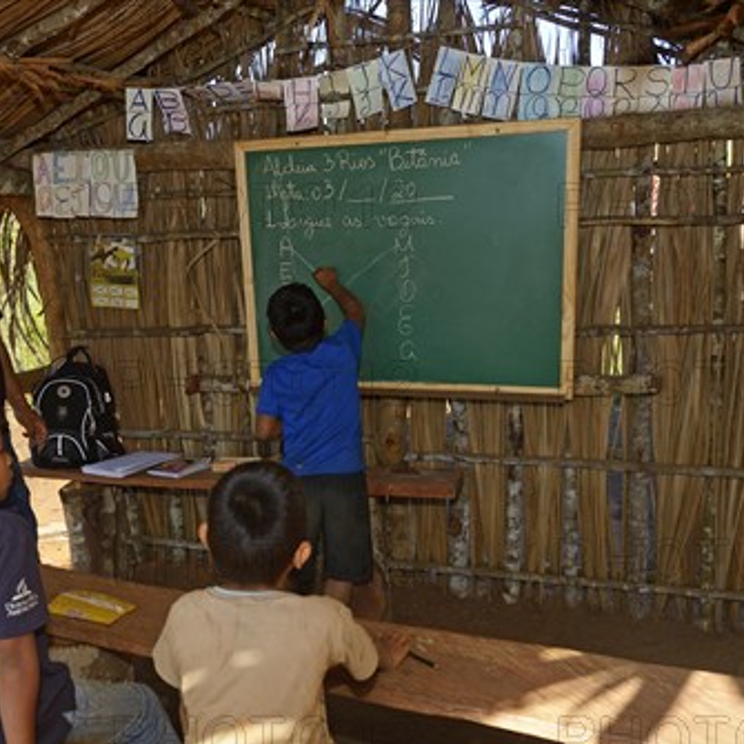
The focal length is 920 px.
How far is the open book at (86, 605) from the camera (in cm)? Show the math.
Opposite edges: (52, 598), (128, 614)
Actual size ≈ 26.7 cm
Size in the image = sqrt((128 - 52)^2 + (614 - 598)^2) = 78 px
Distance from the camera = focal length * actual size / size in the image = 920 * 26.7 / 78 = 314.9 cm
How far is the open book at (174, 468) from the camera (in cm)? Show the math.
Opposite edges: (148, 475), (211, 459)
Actual size ≈ 33.9 cm
Size in the image = sqrt((211 - 148)^2 + (475 - 459)^2) = 65 px
Distance from the camera = focal length * actual size / size in the image = 920 * 33.9 / 65 = 479.8 cm
